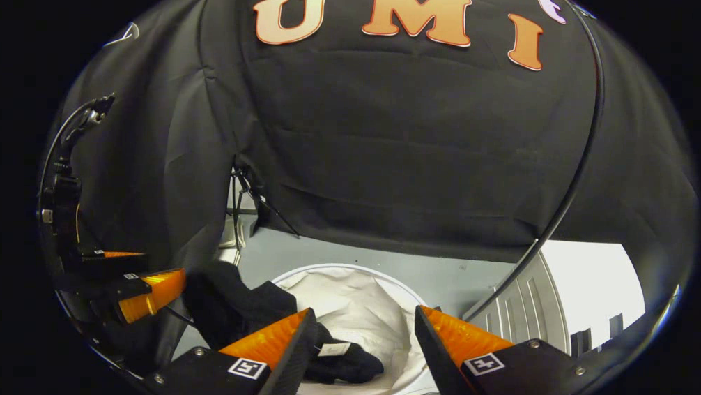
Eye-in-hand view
Q: Point (x=509, y=260) is it farther from camera than point (x=340, y=96)?
A: Yes.
Q: Point (x=313, y=89) is it farther from camera than point (x=492, y=271)?
A: No.
Q: Point (x=226, y=251) is it farther from camera than point (x=274, y=54)?
A: Yes.
